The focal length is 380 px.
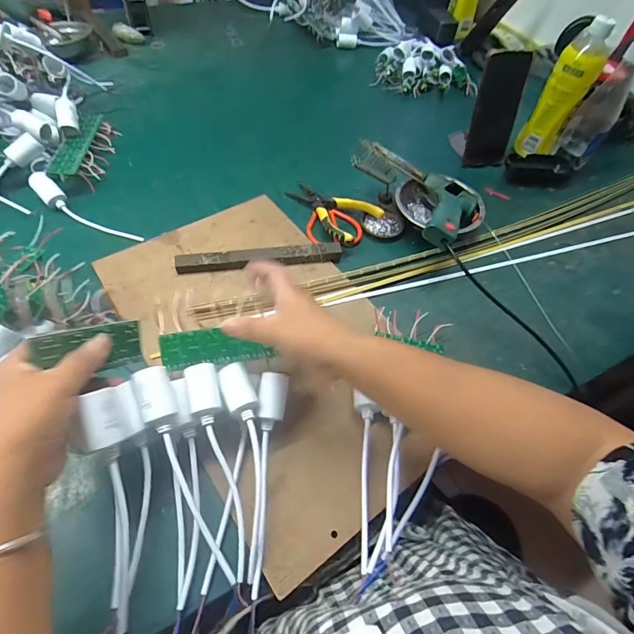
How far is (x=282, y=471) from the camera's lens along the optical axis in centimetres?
37.0

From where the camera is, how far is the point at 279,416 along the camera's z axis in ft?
1.18

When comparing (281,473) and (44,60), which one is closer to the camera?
(281,473)

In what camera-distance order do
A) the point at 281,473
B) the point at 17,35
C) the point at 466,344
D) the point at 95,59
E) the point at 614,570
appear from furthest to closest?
the point at 95,59, the point at 17,35, the point at 466,344, the point at 281,473, the point at 614,570

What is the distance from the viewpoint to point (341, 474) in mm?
374

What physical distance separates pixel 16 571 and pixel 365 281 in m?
0.42

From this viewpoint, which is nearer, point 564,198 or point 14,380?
point 14,380

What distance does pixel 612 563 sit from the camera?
0.701 ft

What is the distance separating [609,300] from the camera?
48.7 cm

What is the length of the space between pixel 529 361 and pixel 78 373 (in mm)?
452

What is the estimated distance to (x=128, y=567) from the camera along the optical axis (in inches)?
12.01

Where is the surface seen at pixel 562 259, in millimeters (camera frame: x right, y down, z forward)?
(350, -81, 542)

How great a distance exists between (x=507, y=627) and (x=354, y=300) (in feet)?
1.14

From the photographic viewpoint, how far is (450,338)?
470 mm

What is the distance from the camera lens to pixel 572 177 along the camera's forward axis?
0.62m

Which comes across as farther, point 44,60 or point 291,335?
point 44,60

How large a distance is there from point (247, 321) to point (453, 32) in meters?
0.93

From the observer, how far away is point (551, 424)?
0.26m

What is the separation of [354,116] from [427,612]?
2.512ft

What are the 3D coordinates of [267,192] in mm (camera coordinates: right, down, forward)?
(-77, -194, 593)

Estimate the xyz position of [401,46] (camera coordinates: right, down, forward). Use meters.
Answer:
(0.174, -0.553, 0.780)

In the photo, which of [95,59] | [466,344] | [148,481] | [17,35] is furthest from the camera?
[95,59]

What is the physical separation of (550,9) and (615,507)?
101.8 cm
